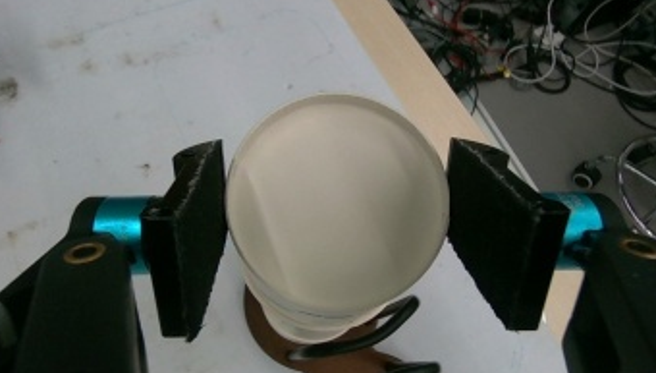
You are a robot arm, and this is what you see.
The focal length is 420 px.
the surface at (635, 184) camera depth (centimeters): 119.9
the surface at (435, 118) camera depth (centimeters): 44.1
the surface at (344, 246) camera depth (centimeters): 10.3
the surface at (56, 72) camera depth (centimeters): 38.8
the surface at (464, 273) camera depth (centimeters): 36.1
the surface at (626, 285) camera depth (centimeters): 6.4
